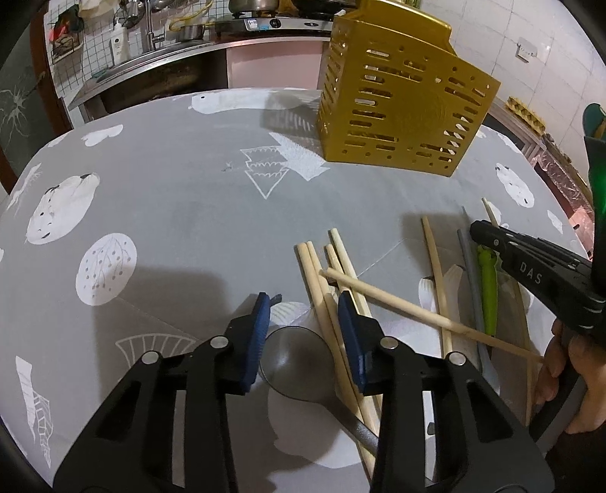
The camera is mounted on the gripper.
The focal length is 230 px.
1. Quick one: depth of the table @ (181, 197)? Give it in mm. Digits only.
158
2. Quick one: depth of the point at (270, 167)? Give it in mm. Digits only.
183
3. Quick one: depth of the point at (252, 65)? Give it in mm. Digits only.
768
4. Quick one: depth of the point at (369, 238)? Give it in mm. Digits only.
158
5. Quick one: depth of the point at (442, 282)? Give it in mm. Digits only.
141
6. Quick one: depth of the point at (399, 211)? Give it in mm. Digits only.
175
